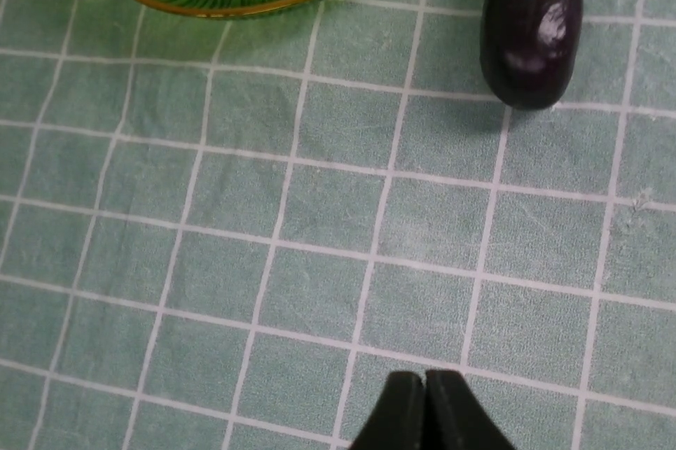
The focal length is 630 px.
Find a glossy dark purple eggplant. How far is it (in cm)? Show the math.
Pixel: (529, 46)
Opposite edges: (480, 50), (577, 50)
Size in pixels = 577 - 480 = 97 px
True size ~ 3.9 cm
Distance = focal length * true size / size in pixels = 630 * 3.9 / 97 = 25.3 cm
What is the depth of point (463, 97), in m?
0.287
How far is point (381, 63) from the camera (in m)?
0.298
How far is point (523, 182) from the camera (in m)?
0.274
